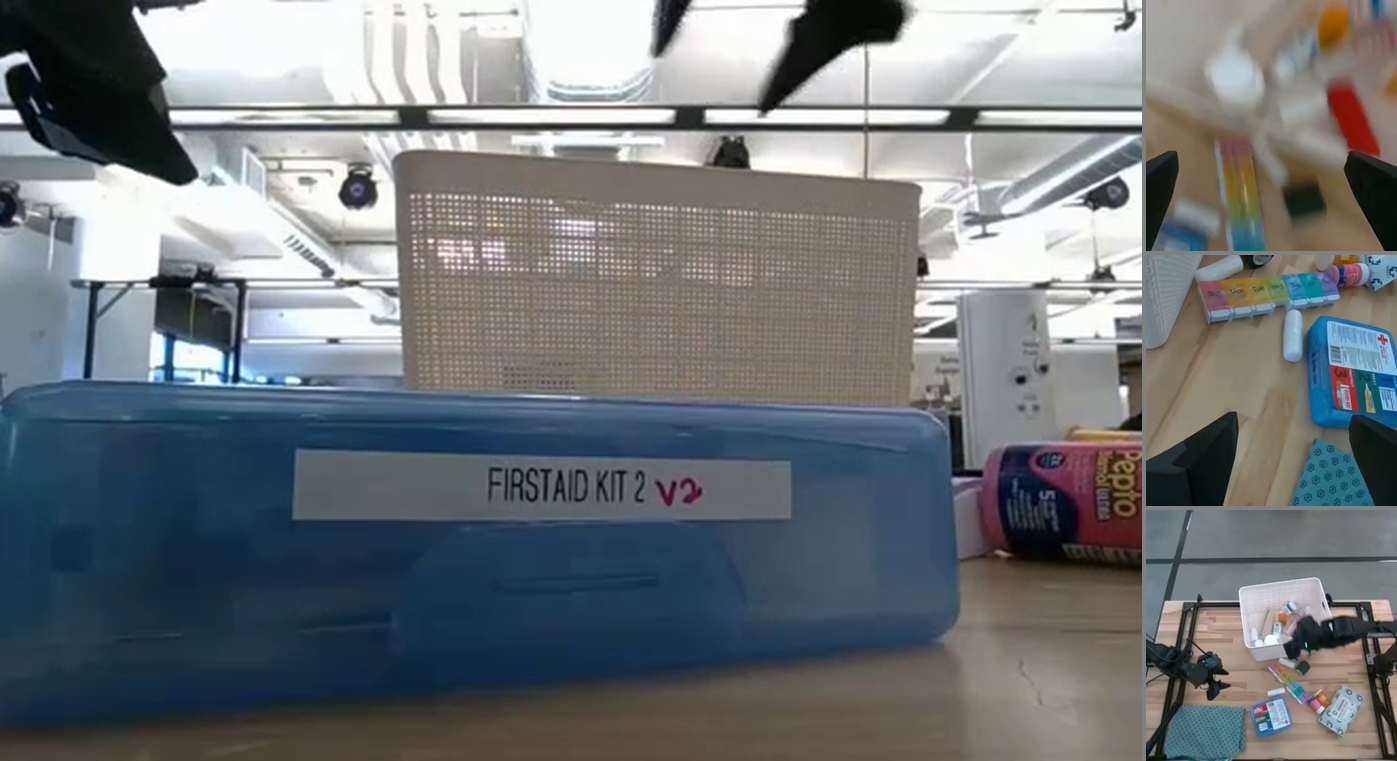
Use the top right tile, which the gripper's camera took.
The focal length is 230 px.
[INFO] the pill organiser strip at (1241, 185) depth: 34.5 centimeters
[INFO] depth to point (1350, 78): 35.3 centimeters
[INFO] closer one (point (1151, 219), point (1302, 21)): point (1151, 219)
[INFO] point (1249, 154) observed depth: 35.6 centimeters
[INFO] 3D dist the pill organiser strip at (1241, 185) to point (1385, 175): 28.3 centimeters
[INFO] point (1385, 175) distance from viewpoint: 8.6 centimeters
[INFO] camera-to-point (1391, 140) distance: 34.9 centimeters
